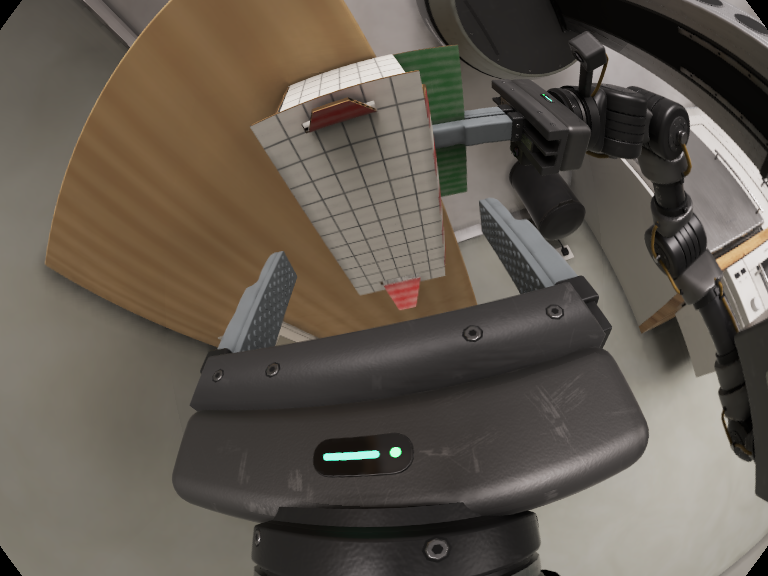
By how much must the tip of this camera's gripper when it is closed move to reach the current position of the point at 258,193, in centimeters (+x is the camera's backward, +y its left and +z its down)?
(-9.8, 12.4, -6.8)

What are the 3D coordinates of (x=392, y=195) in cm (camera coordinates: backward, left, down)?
(-16.3, -0.5, -5.6)

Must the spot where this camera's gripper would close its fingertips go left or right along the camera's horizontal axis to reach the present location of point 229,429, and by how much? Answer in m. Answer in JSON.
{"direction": "left", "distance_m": 0.035}

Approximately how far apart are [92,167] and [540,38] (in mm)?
974

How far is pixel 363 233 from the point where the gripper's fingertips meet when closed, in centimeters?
4.3

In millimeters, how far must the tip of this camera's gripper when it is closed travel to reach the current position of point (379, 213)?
33

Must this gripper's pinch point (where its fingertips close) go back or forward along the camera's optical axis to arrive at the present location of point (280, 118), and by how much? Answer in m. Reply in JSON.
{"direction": "back", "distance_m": 0.042}

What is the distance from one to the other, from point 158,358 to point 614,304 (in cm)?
173.1

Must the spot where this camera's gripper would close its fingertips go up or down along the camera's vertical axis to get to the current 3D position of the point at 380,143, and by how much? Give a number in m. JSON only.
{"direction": "up", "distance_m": 0.047}

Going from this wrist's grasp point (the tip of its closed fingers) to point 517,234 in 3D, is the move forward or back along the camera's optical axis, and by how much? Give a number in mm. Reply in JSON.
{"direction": "back", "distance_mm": 47}

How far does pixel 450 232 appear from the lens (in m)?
0.344

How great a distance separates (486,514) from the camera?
3.2cm

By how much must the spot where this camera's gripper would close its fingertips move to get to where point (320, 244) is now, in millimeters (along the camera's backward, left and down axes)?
(-183, 76, -27)

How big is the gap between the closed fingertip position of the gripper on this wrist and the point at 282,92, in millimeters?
145

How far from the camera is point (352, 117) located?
4.41 inches

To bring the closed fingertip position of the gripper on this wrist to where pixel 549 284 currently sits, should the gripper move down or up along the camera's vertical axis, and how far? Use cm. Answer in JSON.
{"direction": "down", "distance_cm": 2.6}

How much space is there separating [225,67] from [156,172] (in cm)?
13.0

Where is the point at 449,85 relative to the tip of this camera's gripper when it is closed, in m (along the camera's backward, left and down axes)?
(-0.025, -0.053, -0.133)

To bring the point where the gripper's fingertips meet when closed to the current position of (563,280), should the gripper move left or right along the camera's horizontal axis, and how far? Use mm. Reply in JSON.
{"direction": "right", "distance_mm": 59}

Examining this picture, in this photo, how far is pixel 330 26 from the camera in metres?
0.127
